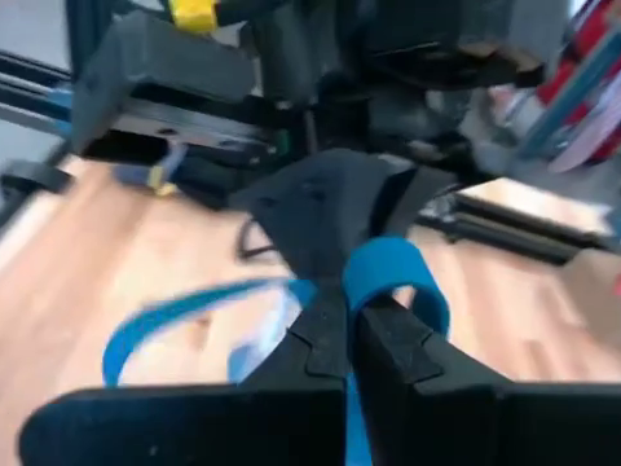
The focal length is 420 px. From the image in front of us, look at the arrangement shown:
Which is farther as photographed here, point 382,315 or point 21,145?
point 21,145

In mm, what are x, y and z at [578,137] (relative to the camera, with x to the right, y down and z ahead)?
(1647, -583, 2569)

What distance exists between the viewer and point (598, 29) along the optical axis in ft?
6.865

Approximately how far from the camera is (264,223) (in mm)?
159

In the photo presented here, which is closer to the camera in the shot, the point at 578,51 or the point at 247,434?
the point at 247,434

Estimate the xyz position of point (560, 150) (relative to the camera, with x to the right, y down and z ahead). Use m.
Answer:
(1.588, -0.521, 2.660)

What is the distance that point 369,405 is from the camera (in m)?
0.080

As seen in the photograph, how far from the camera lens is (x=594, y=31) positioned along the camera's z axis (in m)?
2.105

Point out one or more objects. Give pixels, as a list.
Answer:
- wide blue rubber band (393, 278)

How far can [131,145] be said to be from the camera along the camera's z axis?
12.7cm

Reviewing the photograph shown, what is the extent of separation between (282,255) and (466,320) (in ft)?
1.123

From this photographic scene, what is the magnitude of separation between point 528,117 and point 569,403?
2910 millimetres

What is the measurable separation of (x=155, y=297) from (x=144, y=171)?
0.138 metres

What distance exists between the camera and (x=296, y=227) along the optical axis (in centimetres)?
15.1

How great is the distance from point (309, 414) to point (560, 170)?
3.086 m

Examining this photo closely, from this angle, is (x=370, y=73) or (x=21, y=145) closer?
(x=370, y=73)

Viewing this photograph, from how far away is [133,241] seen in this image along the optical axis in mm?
379

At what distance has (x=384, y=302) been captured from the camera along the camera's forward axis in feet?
0.291
